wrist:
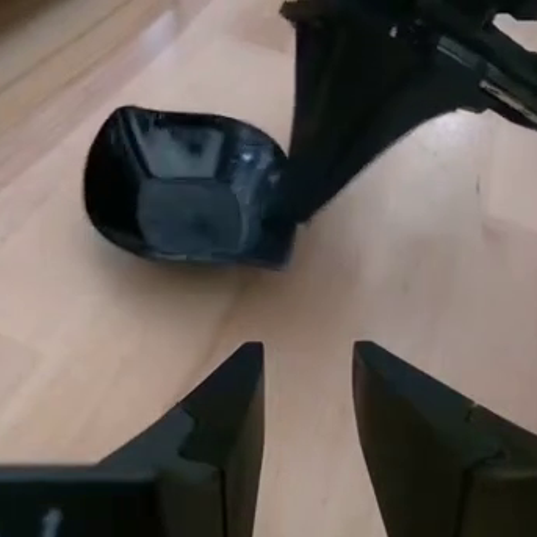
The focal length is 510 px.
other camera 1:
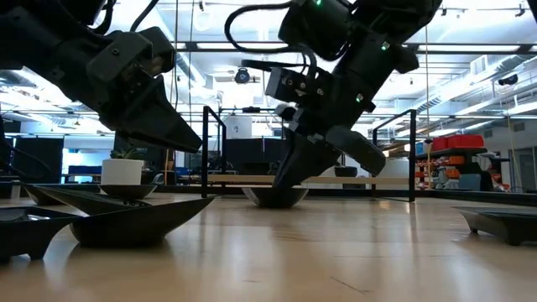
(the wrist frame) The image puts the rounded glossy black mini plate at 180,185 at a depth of 0.19 m.
